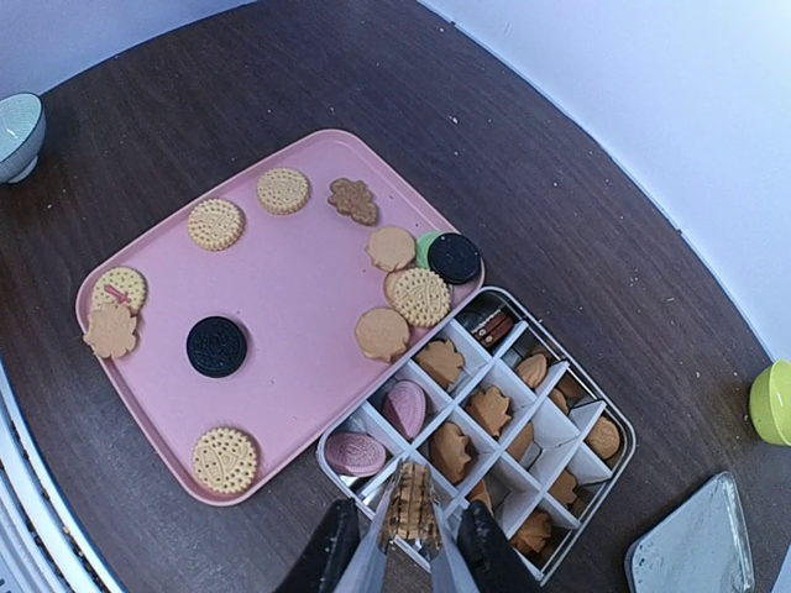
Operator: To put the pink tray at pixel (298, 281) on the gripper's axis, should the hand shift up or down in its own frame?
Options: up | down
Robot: down
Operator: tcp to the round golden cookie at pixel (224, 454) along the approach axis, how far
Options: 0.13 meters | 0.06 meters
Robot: 0.13 meters
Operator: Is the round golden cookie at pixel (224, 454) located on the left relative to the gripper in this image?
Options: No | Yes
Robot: Yes
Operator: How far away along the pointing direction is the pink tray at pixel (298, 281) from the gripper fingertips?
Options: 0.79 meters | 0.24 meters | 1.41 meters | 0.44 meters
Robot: 0.24 meters
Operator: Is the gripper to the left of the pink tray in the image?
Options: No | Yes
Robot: No
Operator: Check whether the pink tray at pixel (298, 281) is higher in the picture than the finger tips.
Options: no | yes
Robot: yes
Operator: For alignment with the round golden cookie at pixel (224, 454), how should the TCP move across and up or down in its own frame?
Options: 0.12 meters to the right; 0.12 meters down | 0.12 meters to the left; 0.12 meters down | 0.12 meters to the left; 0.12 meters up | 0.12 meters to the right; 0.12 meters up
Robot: 0.12 meters to the left; 0.12 meters down
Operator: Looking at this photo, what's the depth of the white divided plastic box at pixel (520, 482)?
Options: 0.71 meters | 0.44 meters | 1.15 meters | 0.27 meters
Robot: 0.27 meters
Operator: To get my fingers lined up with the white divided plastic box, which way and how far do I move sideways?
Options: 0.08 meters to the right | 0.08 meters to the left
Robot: 0.08 meters to the right
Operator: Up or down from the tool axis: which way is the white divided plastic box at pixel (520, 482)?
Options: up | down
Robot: down
